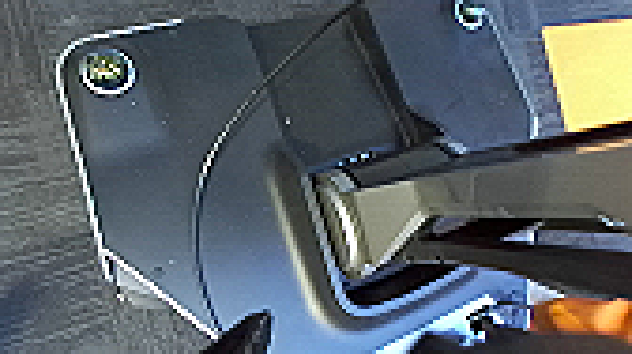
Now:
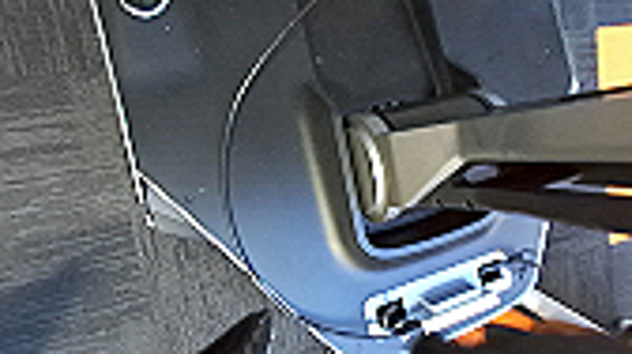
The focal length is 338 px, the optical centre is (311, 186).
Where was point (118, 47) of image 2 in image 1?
[84, 125]
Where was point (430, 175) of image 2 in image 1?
[397, 232]
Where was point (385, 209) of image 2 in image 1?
[361, 265]
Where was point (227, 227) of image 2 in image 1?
[201, 301]
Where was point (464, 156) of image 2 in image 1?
[426, 212]
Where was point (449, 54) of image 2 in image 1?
[412, 105]
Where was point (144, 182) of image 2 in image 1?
[110, 258]
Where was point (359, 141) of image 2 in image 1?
[328, 200]
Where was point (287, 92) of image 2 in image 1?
[256, 155]
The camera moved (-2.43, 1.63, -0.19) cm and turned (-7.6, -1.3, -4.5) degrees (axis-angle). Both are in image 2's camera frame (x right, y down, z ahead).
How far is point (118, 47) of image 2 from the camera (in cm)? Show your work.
Match in image 1: (84, 125)
Lens distortion: small
With the camera's turn undone = (84, 125) rotated by (7.6, 1.3, 4.5) degrees = (94, 61)
Parallax in x = 94 - 118 = -24 px
Pixels from centre = 94 - 311 = -217 px
Depth = (focal length * move right - pixels from centre * move ahead) / parallax = (338 * (-2.43) - (-217) * (-0.19)) / (-24) = (-821.34 - 41.23) / (-24) = -862.57 / (-24) = 35.9 cm
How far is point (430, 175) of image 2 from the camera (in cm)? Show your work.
Match in image 1: (397, 232)
Lens distortion: small
With the camera's turn undone = (397, 232) rotated by (7.6, 1.3, 4.5) degrees = (402, 194)
Parallax in x = 402 - 430 = -28 px
Pixels from centre = 402 - 311 = 91 px
Depth = (focal length * move right - pixels from centre * move ahead) / parallax = (338 * (-2.43) - 91 * (-0.19)) / (-28) = (-821.34 - (-17.29)) / (-28) = -804.05 / (-28) = 28.7 cm
